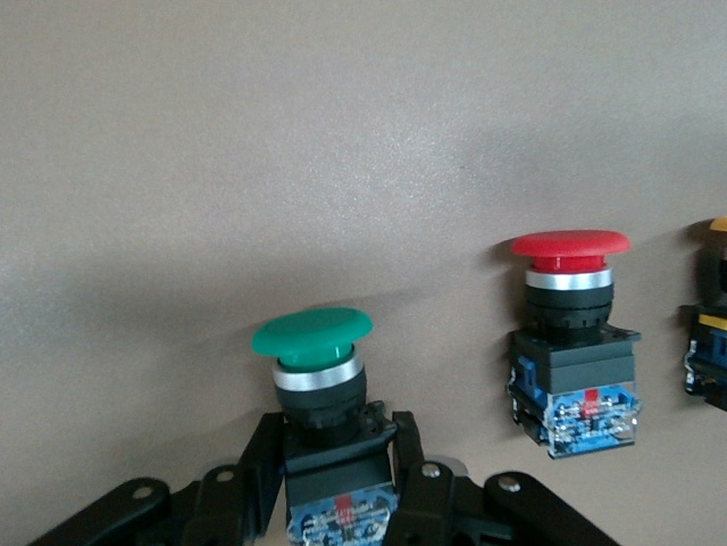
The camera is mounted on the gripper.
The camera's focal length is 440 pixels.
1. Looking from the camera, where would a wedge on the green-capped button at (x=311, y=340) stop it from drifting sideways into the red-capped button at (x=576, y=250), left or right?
right
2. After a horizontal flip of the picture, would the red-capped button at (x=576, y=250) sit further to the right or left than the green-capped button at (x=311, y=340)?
left
